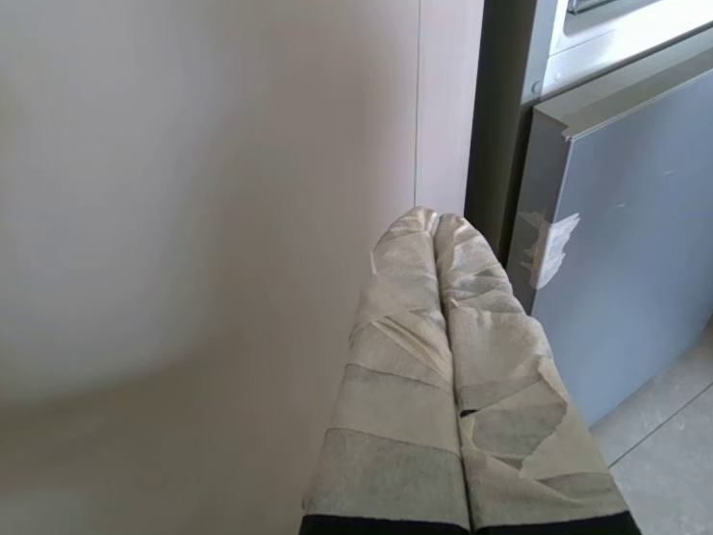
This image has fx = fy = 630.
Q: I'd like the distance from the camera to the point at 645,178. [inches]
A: 25.3
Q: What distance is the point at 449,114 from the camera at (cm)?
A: 53.6
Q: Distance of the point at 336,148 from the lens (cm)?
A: 48.3
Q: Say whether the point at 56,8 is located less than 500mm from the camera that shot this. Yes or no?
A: yes
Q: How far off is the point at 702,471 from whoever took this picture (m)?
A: 1.110
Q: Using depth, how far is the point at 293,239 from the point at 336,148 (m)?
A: 0.082
